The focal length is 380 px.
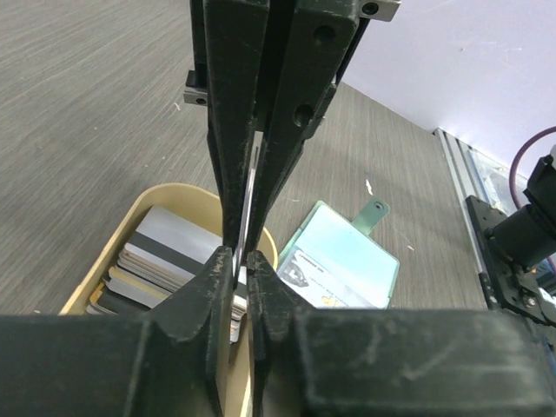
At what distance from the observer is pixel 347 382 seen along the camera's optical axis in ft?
0.102

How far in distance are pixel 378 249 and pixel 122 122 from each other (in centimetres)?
27.5

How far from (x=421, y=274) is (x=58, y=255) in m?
0.341

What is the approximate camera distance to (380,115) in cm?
65.8

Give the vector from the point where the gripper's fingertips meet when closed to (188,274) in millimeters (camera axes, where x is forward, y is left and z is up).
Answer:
(76, 39, -22)

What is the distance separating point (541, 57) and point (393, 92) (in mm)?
226

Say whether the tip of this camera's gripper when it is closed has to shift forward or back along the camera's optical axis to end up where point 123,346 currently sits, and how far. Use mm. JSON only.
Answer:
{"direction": "back", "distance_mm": 117}

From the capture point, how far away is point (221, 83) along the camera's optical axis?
144 mm

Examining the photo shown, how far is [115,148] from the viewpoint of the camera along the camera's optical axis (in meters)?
0.314

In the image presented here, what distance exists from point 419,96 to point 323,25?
64.3cm

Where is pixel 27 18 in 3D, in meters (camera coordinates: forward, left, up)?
(0.374, 0.266, 0.202)

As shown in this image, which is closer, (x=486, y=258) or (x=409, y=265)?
(x=409, y=265)

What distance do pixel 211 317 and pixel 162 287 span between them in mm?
163

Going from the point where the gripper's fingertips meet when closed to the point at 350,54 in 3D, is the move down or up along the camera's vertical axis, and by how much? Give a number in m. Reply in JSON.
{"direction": "up", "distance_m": 0.087}

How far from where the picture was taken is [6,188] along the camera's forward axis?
240 mm

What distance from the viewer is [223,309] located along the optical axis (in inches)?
3.26

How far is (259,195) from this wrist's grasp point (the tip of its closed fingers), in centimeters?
3.3

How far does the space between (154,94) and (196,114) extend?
49mm

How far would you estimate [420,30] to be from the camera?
0.638m

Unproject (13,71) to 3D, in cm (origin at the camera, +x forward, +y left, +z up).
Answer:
(31.4, 23.7, 12.3)

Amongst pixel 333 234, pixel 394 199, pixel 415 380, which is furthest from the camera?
pixel 394 199

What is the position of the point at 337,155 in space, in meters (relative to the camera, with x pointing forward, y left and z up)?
(0.492, -0.075, 0.069)

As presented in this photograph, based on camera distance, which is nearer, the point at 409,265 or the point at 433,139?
the point at 409,265

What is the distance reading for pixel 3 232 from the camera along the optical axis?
0.220 meters

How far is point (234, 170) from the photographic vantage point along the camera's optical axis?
0.538ft

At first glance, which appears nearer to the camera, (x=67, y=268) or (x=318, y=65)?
(x=318, y=65)

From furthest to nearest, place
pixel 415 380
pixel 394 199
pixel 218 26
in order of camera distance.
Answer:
pixel 394 199, pixel 218 26, pixel 415 380
